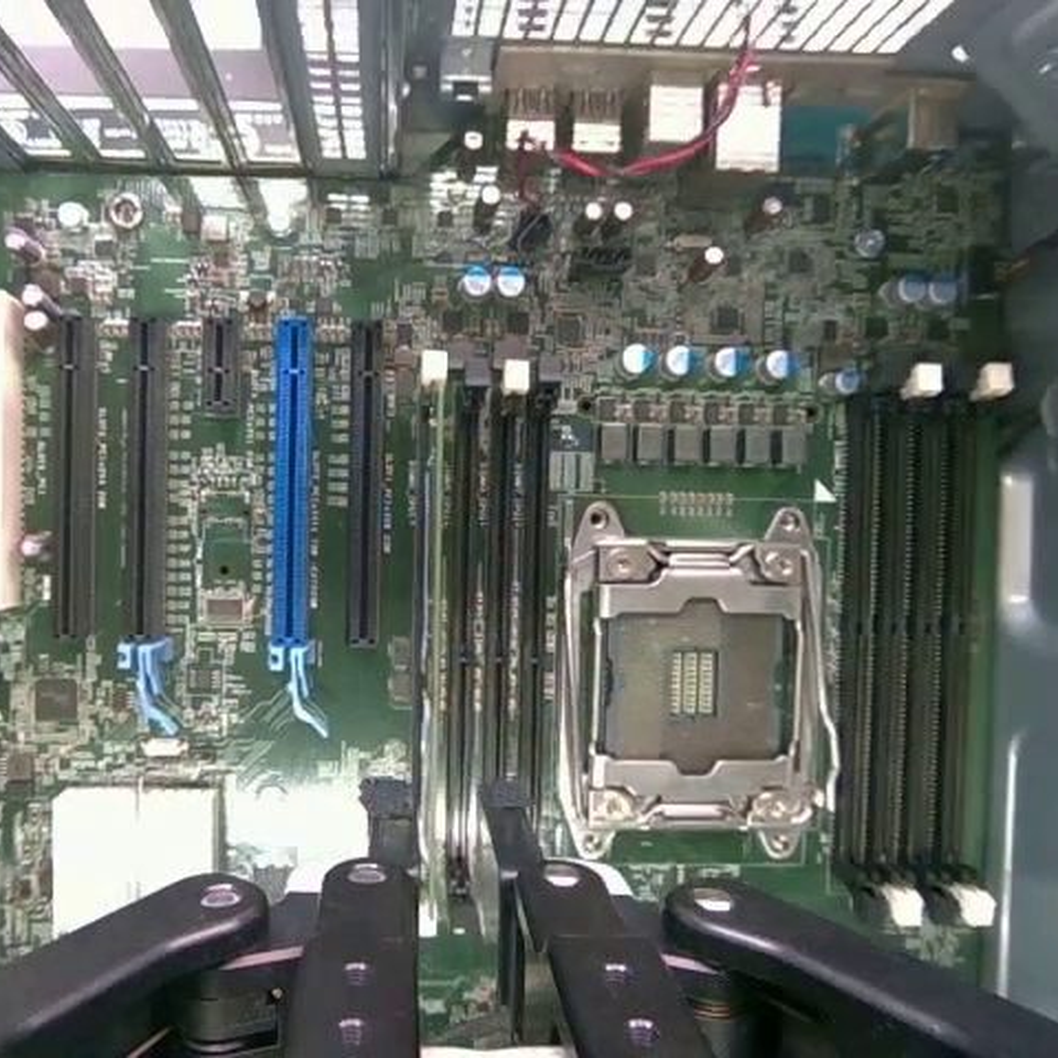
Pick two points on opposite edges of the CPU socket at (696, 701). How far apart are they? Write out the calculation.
Real size ≈ 8.3 cm
Edge pixels: (696, 541), (696, 827)
Size in pixels = 827 - 541 = 286 px
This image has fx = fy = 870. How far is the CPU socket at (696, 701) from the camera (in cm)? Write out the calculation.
Depth = focal length · real size / size in pixels = 870 · 8.3 / 286 = 25.2 cm
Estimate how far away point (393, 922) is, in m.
0.096
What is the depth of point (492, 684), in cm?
25.0
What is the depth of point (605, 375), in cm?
25.1
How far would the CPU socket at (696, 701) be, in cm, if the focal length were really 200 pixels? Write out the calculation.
Depth = focal length · real size / size in pixels = 200 · 8.3 / 286 = 5.8 cm
